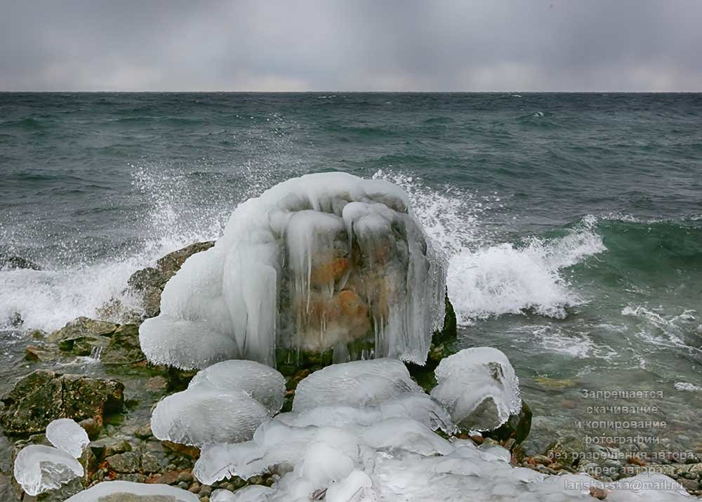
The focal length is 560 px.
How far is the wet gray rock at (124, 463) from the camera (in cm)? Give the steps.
Opposite edges: (107, 465), (139, 461)
True span ≈ 25.3 cm
Span in pixels = √((139 − 107)² + (465 − 461)²) = 32 px
Distance = focal length × true span / span in pixels = 560 × 25.3 / 32 = 442.8 cm
